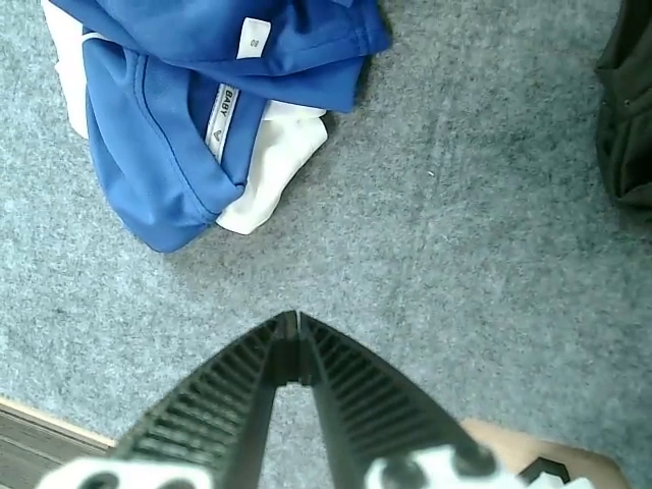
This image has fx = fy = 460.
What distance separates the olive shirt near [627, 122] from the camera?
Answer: about 20.7 centimeters
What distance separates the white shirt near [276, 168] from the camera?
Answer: about 24.5 centimeters
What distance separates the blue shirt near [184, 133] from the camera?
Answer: about 22.6 centimeters
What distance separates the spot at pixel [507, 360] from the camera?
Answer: about 24.8 centimeters
